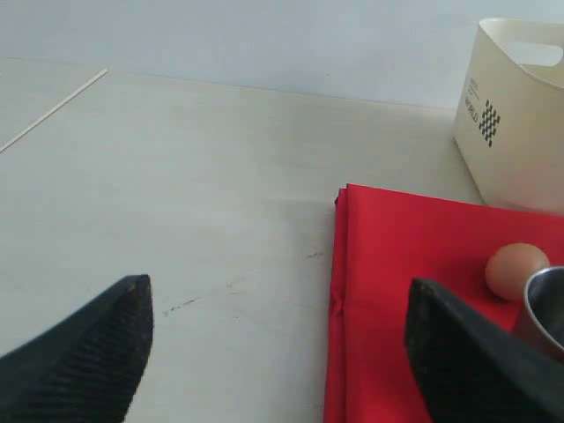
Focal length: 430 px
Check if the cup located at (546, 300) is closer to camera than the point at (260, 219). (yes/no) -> yes
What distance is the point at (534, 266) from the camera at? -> 0.314m
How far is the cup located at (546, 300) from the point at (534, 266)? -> 0.062m
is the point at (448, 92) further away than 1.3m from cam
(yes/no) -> no
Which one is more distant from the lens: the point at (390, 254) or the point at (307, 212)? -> the point at (307, 212)
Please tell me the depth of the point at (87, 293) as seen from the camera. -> 0.339m
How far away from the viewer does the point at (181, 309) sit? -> 0.331m
